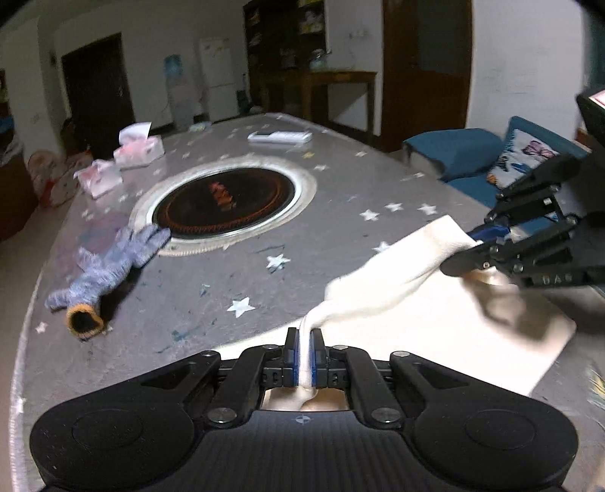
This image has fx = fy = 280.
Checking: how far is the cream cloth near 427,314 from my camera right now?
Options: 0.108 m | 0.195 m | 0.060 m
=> 0.195 m
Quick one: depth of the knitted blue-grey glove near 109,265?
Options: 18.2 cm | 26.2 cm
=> 26.2 cm
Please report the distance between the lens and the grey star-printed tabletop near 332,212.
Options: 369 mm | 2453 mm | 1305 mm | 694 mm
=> 369 mm
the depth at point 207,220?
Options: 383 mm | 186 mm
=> 383 mm
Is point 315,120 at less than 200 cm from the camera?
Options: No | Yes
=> No
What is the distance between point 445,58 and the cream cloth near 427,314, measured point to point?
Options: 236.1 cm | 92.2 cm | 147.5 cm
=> 236.1 cm
